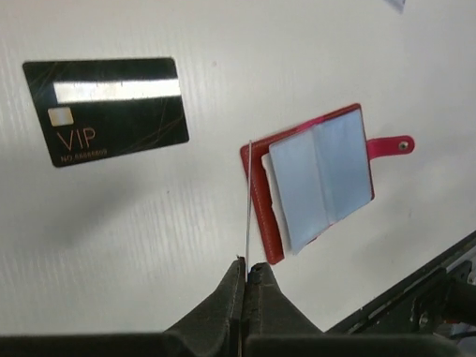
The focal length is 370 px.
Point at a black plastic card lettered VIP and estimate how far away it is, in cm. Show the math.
Pixel: (101, 110)
Endpoints: (37, 116), (179, 87)
Size in pixels = sqrt((179 - 37)**2 + (116 - 87)**2) = 145 px
Real size ~ 8.4 cm
Distance = focal length * real size / size in pixels = 370 * 8.4 / 145 = 21.4 cm
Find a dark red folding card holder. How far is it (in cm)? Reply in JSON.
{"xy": [396, 145], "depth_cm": 38.8}
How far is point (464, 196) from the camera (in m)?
0.602
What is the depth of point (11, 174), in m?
0.183
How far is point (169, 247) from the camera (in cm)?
24.9
